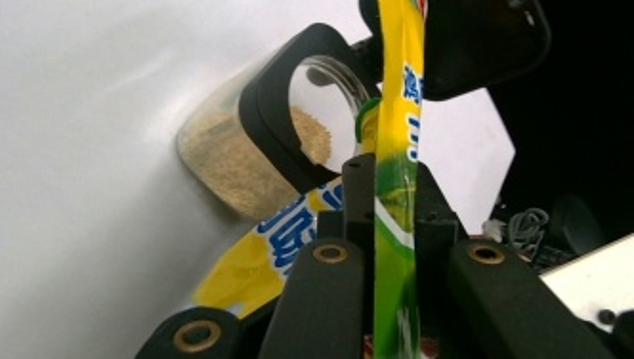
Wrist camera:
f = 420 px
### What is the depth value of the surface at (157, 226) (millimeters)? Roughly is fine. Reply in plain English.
The surface at (157, 226) sits about 214 millimeters away.

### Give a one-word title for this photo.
Packets

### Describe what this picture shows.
A black gripper holds a yellow and green packet near a clear container with a black rim and tan contents, with another yellow packet lying on a white surface.

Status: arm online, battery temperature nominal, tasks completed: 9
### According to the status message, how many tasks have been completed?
The status message says 9 tasks have been completed.

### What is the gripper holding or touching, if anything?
The gripper is holding a narrow, shiny yellow and green packet.

